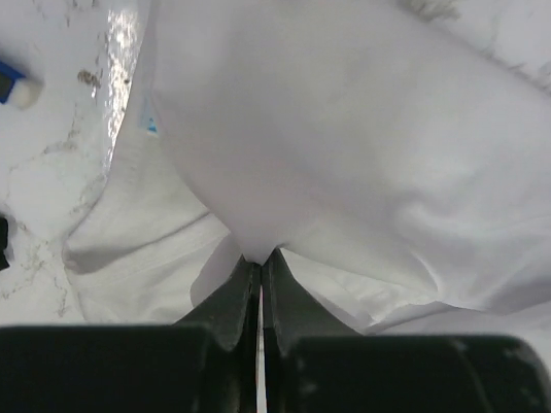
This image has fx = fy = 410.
Tell me how far it is between the point at (x=129, y=232) and the point at (x=14, y=104). Answer in meters.
0.082
The point at (x=14, y=104) vs the point at (x=129, y=232), which is nearer the lens?
point at (x=14, y=104)
Tell me the distance between the camera and the point at (x=100, y=289). Answer in meters.
0.227
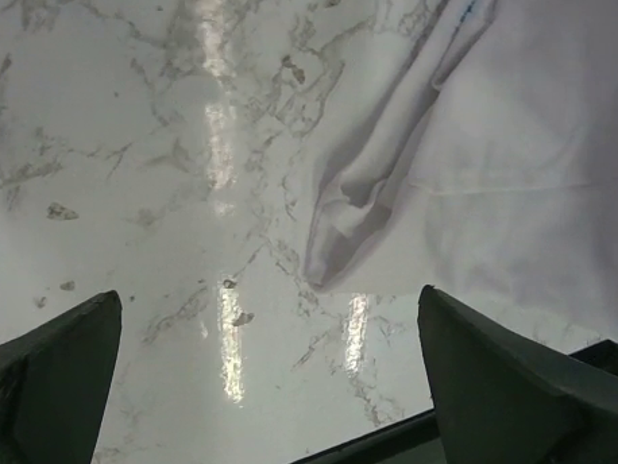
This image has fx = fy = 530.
Tell me how far it is between the point at (x=155, y=301) and the point at (x=170, y=430). Answer in meters.
0.090
The point at (x=174, y=248) vs the point at (x=170, y=430), which is nearer the lens?
point at (x=174, y=248)
Tell me the distance between the camera and the point at (x=495, y=128). Answer in meters.
0.265
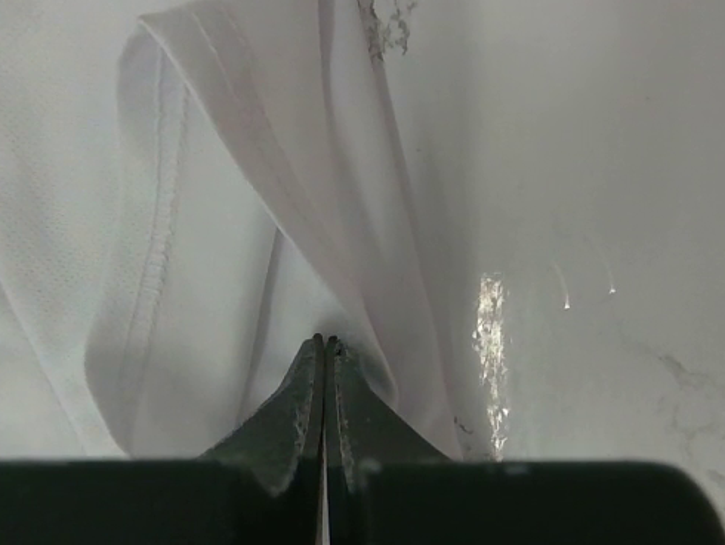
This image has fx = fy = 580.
Tell me how far it is between the point at (x=166, y=98) and the point at (x=117, y=424). Answer in meters.
0.088
The point at (x=117, y=424) vs the point at (x=188, y=31), which is nearer the lens?
point at (x=188, y=31)
Tell me the distance between the camera and the point at (x=166, y=98). Answer in meters.
0.138
